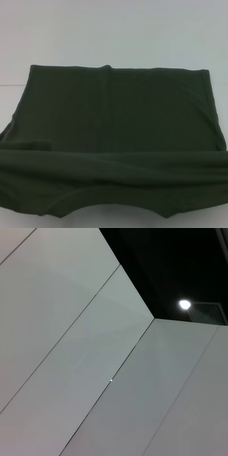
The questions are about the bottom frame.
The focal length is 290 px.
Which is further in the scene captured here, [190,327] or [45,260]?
[190,327]

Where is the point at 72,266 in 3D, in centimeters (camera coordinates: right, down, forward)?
(-18.1, -33.4, 127.5)

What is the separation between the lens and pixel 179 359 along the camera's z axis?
1348mm

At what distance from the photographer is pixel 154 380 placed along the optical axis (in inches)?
52.76

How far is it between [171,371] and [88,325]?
43.8cm

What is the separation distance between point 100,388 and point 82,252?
2.135ft

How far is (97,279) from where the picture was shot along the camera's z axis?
137.0cm

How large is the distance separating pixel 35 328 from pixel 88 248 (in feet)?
1.448

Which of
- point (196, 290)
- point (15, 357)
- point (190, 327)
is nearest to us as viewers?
point (15, 357)

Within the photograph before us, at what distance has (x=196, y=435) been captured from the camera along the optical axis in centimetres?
107.9

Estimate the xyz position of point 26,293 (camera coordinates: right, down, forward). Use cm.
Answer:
(-35.0, -19.5, 114.9)

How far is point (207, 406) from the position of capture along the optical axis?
1132 mm

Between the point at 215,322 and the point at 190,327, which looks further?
the point at 215,322

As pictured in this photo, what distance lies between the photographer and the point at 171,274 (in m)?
3.239

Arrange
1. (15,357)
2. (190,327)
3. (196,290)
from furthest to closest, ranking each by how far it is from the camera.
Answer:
(196,290) → (190,327) → (15,357)

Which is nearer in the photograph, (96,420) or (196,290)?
(96,420)

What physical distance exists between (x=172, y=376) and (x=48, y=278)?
27.08 inches

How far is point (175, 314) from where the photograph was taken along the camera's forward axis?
3.655 meters

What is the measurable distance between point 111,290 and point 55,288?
0.313m

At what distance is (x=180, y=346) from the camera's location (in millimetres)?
1397

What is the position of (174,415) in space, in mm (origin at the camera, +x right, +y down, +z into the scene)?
(241, 296, 1179)

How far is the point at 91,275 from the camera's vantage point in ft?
4.412

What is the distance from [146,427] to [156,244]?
2.318 m
